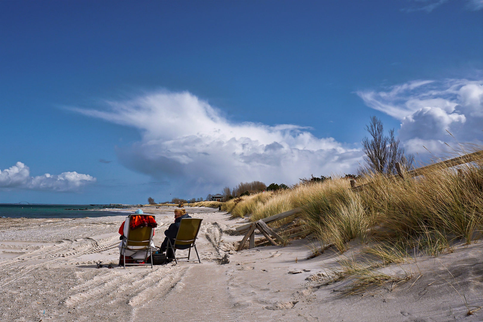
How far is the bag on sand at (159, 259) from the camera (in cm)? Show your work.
Opposite edges: (152, 259), (165, 259)
Physical size ≈ 33.1 cm
Size in pixels = 165 − 152 = 13 px
Focal length ≈ 280 px
Depth = focal length × physical size ÷ size in pixels = 280 × 33.1 ÷ 13 = 712.9 cm
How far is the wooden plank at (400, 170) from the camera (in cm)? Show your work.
Opposite edges: (396, 162), (402, 178)
Physical size ≈ 41.5 cm
Size in pixels = √((402 − 396)² + (178 − 162)²) = 17 px
Depth = focal length × physical size ÷ size in pixels = 280 × 41.5 ÷ 17 = 683.5 cm
